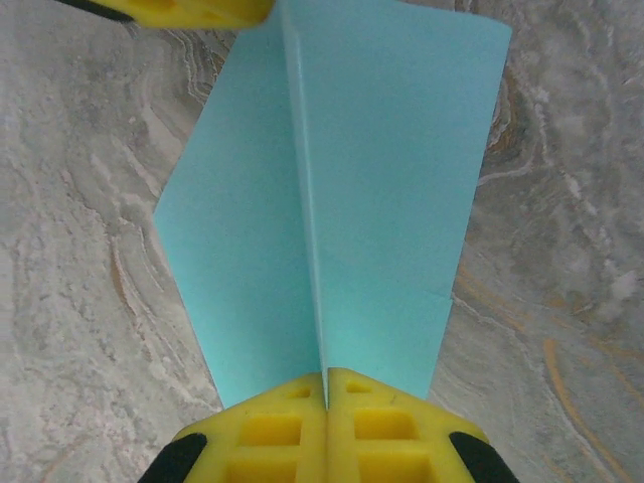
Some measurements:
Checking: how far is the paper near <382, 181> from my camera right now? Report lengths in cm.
I'd say 12.5cm.
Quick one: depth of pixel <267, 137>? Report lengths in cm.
It's about 13.4cm away.
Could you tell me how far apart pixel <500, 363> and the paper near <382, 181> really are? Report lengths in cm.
My estimate is 6.3cm.
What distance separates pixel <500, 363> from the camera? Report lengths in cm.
It's 10.7cm away.
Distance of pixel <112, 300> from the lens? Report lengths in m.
I'd say 0.123m.
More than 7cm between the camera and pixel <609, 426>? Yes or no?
Yes.
